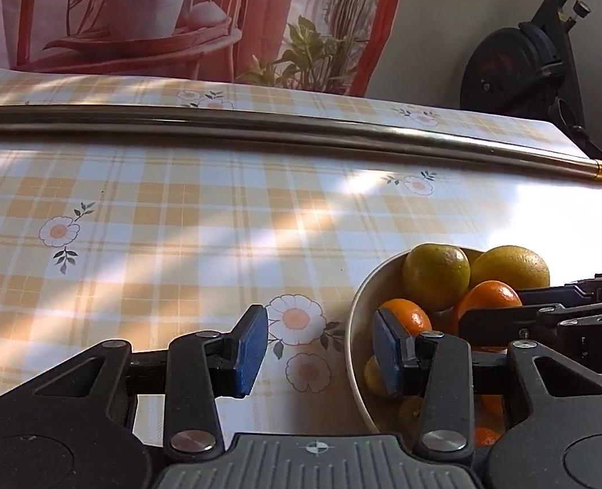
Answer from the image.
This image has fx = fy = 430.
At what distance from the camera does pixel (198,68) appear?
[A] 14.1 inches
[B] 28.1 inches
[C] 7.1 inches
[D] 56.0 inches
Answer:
[B]
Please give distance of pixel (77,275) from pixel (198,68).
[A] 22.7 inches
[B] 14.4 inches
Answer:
[A]
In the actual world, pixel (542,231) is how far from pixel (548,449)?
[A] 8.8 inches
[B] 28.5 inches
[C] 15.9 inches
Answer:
[C]
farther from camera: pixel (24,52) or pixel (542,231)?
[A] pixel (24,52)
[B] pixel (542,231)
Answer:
[A]
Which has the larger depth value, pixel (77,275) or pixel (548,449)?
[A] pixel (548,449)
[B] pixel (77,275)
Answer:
[B]
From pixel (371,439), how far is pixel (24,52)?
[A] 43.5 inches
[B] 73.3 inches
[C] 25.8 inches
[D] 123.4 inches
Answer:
[C]
